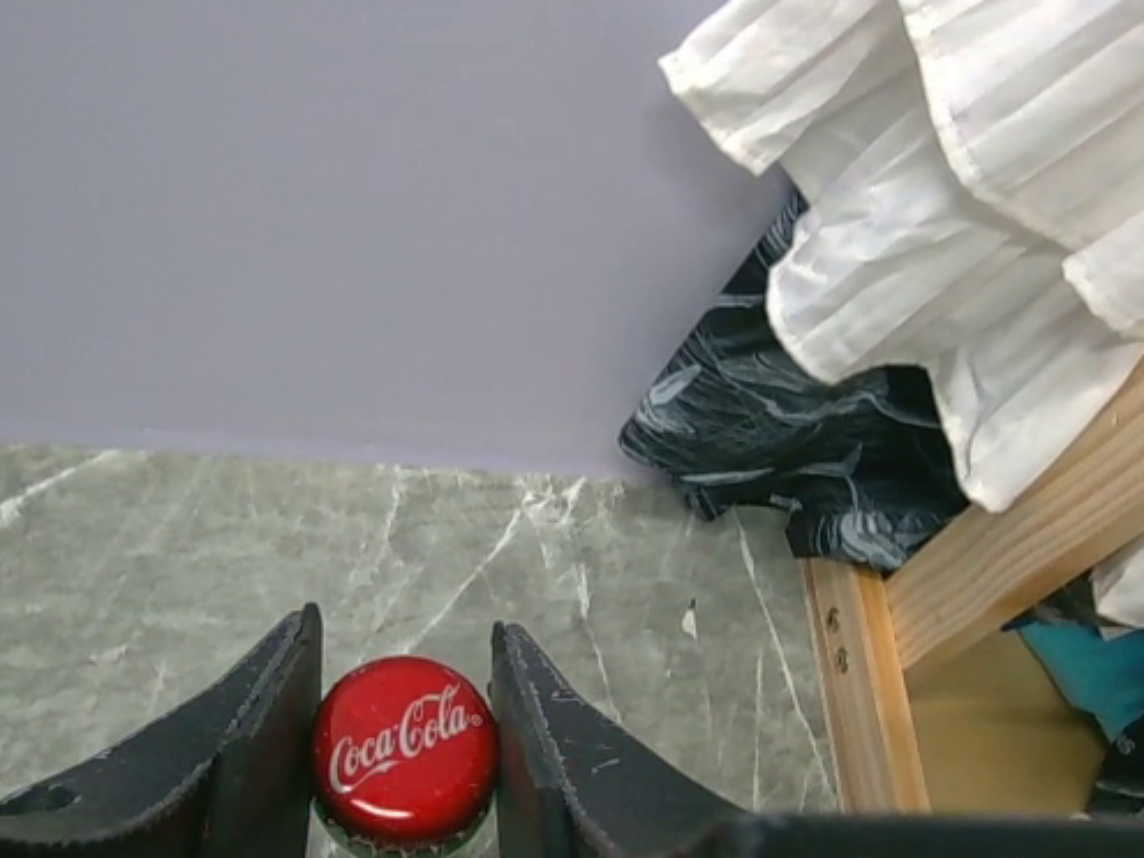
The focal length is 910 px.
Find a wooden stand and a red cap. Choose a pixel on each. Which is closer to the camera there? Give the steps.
Wooden stand: at (946, 715), depth ≈ 46.8 cm
Red cap: at (407, 731), depth ≈ 12.1 cm
Comparison: 12.1 < 46.8
Closer to the camera: red cap
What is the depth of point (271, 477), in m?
0.506
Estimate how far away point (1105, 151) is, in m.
0.258
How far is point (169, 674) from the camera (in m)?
0.445
